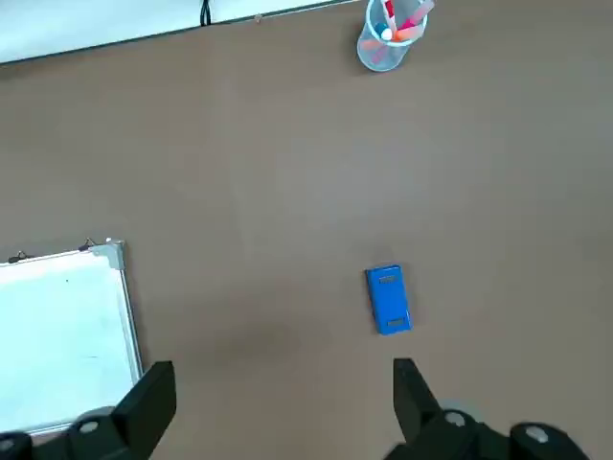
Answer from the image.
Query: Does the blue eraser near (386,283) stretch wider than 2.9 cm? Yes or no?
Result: yes
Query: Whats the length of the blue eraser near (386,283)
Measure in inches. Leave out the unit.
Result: 4
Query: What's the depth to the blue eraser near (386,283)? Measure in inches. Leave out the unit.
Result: 24
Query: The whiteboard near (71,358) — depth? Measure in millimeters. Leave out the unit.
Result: 623
